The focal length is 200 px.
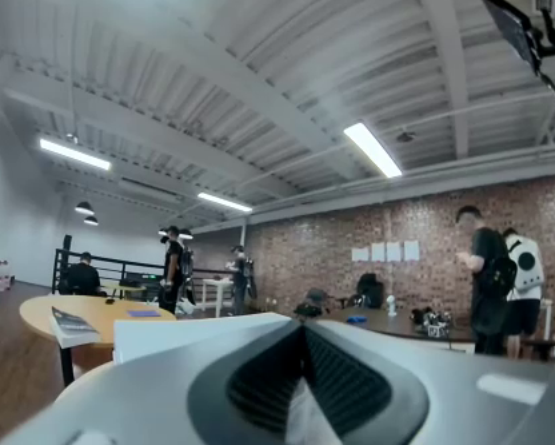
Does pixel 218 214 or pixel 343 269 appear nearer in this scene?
pixel 343 269

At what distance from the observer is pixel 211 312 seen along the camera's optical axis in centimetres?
402.3

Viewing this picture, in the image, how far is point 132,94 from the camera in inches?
74.61

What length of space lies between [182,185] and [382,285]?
443.6 cm

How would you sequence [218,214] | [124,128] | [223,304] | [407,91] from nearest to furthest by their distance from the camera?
1. [407,91]
2. [124,128]
3. [223,304]
4. [218,214]

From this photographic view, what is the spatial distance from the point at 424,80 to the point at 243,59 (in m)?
1.754

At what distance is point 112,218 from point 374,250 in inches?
220.25

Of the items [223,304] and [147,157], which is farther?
[223,304]

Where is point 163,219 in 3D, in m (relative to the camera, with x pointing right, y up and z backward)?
(-2.962, 0.070, -4.873)

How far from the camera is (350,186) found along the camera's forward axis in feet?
10.104

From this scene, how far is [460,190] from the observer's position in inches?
87.90

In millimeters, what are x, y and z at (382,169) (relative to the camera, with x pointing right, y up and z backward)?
(1193, 619, -2071)

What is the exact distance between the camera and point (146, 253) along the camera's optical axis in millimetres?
4500

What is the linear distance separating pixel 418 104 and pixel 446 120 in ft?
1.697

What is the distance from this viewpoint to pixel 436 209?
244.3cm

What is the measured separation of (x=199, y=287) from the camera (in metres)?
4.404

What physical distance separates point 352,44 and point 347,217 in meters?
2.702

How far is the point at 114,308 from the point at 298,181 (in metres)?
3.548

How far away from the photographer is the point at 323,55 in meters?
1.425

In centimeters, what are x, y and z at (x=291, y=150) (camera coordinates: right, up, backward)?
(20.7, 111.6, -298.0)

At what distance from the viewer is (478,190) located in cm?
205.3

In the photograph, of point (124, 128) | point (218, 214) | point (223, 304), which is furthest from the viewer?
point (218, 214)

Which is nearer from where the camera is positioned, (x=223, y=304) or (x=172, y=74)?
(x=172, y=74)
